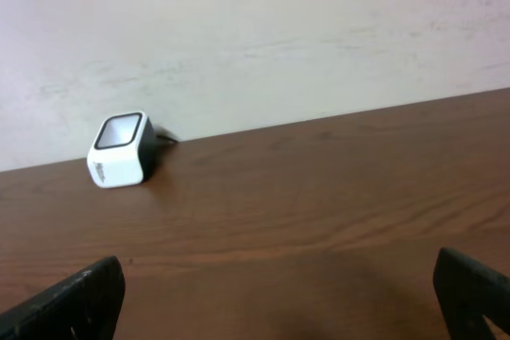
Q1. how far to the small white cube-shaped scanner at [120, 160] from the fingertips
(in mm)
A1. about 449mm

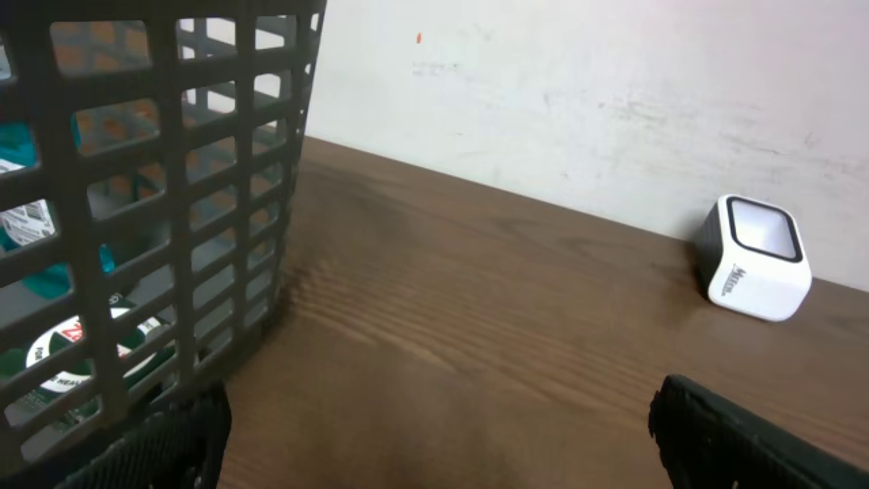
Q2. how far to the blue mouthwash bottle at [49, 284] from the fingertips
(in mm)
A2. about 297mm

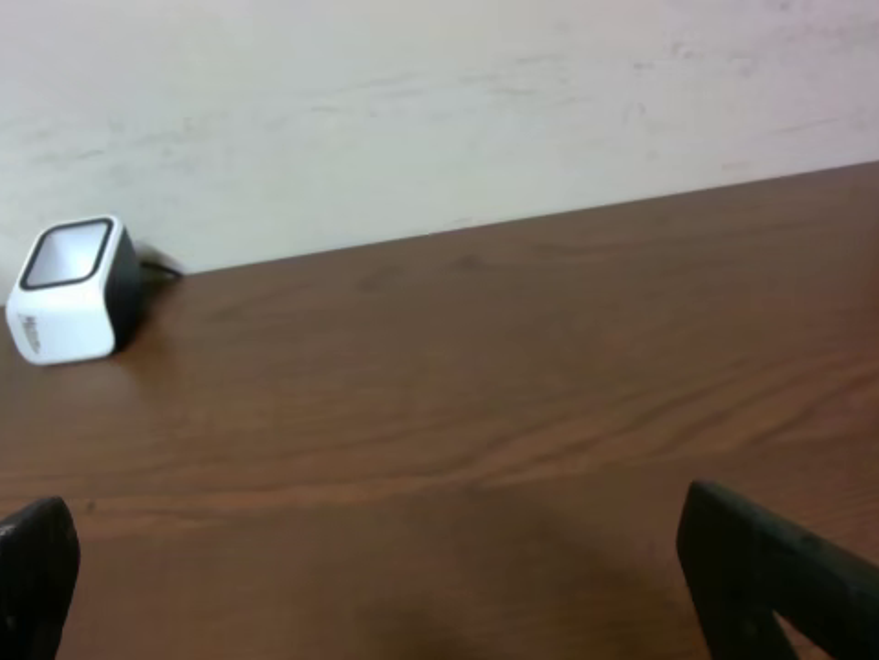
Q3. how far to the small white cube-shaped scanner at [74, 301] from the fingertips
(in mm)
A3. about 447mm

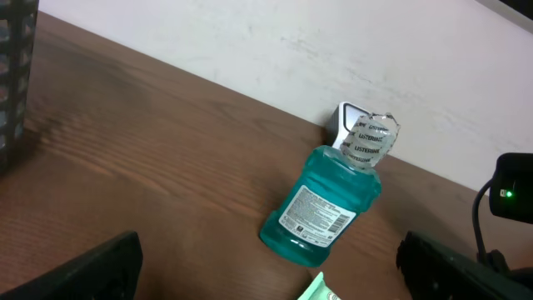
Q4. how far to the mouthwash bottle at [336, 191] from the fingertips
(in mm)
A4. about 160mm

